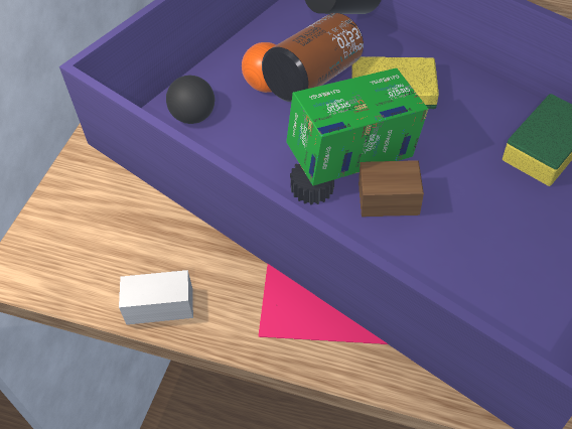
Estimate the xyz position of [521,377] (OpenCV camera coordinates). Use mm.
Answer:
(192, 133, 594)

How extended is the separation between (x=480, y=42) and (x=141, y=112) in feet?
1.415

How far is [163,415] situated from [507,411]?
974mm

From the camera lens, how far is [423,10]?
36.84 inches

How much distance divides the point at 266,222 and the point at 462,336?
0.711 ft

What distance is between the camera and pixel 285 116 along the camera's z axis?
90.0 cm

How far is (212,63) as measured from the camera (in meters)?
0.960

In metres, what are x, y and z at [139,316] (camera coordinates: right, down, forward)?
(-0.143, 0.100, 0.731)

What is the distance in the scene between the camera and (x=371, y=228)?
0.797 metres

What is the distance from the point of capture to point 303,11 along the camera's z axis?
1.017m

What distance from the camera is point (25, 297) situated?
0.764 m

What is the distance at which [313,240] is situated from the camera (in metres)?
0.674

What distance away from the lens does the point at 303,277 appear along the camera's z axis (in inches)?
29.19

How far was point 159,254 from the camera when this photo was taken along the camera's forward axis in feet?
2.592

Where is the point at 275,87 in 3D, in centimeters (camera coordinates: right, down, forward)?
(-1.2, -14.6, 85.3)

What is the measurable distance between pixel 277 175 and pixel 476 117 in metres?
0.256
